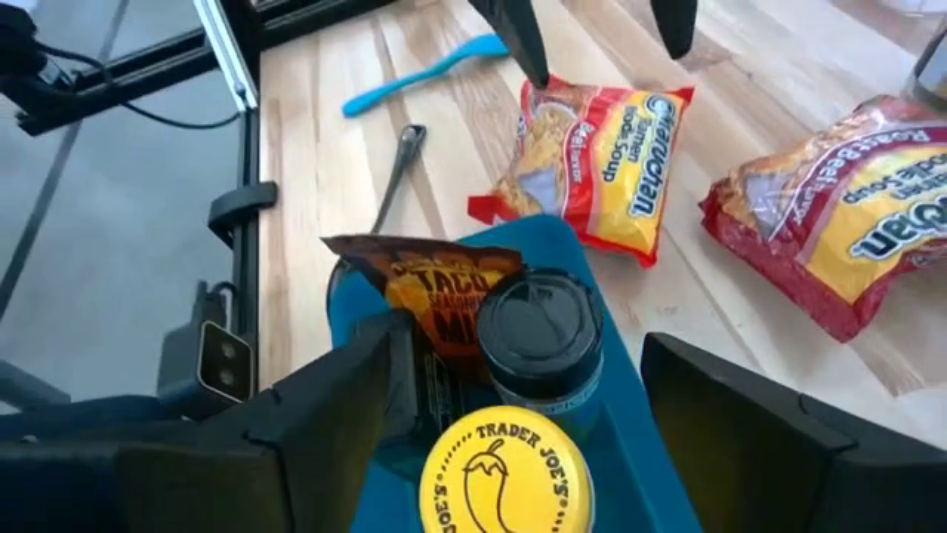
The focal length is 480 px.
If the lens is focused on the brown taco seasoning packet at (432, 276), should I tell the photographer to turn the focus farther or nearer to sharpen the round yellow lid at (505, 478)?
nearer
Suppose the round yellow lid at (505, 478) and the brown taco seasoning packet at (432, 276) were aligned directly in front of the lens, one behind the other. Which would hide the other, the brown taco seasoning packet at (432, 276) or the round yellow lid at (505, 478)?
the round yellow lid
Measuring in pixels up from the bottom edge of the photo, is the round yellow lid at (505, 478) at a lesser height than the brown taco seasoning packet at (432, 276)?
yes
